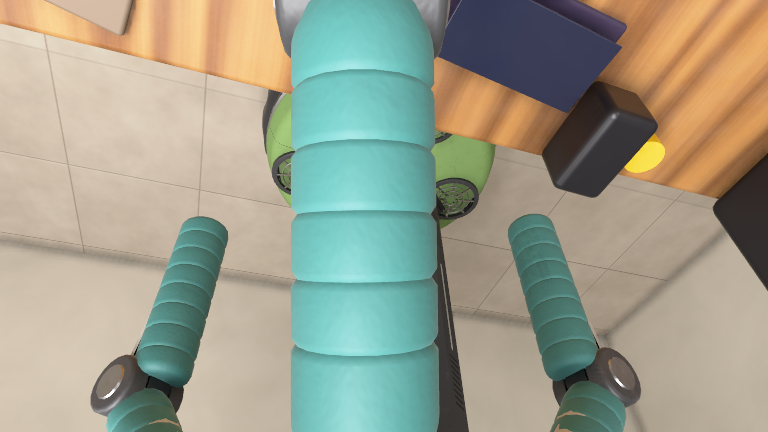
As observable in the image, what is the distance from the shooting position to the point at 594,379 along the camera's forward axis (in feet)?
0.381

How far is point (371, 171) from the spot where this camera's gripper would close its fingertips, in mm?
91

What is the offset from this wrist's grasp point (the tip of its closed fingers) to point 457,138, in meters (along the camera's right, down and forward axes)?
(0.166, -0.154, 0.961)

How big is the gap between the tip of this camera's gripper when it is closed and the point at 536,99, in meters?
0.321

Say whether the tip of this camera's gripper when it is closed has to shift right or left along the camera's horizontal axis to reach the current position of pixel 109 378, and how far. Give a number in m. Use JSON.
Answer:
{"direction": "left", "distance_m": 0.059}

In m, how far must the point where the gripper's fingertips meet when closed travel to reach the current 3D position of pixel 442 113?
0.337

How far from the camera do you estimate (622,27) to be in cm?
39.2

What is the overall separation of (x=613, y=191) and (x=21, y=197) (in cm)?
180.9

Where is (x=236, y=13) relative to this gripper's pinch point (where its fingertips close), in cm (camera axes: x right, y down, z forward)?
(-11.0, -14.1, 25.4)

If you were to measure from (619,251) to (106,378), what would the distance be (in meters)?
1.864

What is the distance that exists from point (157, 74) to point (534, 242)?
1291 mm

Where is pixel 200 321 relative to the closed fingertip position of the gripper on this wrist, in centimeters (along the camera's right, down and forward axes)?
(-4.3, 4.3, -0.4)

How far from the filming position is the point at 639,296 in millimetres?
1947

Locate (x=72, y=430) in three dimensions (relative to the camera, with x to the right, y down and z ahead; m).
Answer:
(-0.828, 0.570, 1.323)

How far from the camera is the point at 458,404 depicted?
2.733ft

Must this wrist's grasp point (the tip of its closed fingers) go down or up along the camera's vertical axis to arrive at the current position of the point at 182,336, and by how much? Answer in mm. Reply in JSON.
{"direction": "down", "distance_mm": 45}

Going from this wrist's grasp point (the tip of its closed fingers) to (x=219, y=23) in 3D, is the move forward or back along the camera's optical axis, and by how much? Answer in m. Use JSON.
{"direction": "forward", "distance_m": 0.259}

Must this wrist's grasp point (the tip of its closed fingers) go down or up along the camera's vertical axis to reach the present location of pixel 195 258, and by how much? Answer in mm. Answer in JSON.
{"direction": "down", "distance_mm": 28}

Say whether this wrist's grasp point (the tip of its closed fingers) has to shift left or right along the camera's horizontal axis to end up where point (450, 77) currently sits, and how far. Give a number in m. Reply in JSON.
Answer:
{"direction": "right", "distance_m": 0.061}

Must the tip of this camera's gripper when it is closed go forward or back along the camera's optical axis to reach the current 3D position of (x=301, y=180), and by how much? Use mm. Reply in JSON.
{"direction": "back", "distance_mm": 88}
